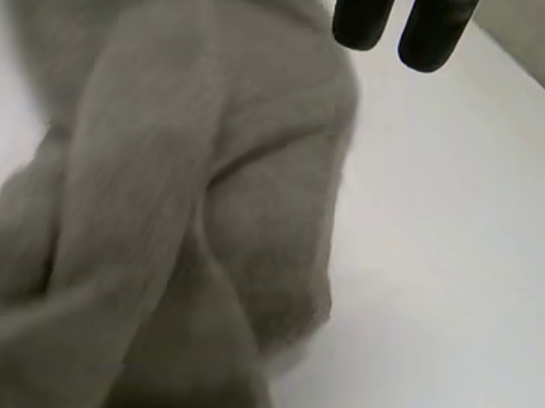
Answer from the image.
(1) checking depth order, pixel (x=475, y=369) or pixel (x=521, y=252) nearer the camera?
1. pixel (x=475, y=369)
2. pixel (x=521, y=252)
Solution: 1
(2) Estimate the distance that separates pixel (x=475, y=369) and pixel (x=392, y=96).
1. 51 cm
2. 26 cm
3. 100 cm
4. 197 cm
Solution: 2
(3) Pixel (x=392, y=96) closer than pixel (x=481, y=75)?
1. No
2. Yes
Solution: 2
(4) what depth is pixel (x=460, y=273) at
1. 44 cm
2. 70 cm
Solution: 1
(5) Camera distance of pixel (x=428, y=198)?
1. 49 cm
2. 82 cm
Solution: 1
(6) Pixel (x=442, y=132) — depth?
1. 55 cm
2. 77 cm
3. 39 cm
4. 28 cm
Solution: 1
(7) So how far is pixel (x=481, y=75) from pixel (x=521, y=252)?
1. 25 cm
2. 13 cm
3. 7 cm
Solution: 1
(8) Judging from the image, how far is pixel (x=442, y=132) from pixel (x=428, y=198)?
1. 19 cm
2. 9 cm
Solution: 2
